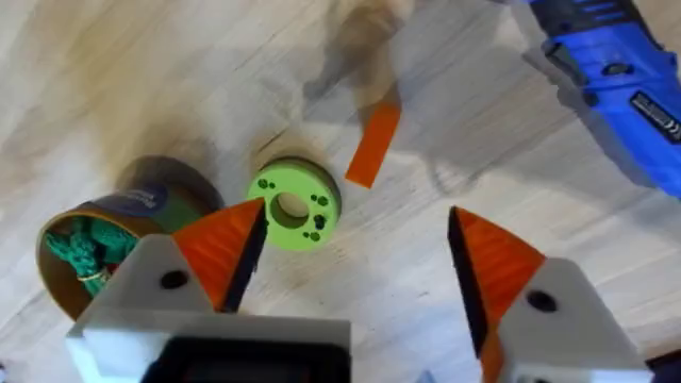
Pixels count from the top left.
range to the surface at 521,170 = 324 millimetres.
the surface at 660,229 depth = 325 millimetres.
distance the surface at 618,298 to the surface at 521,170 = 162 millimetres.
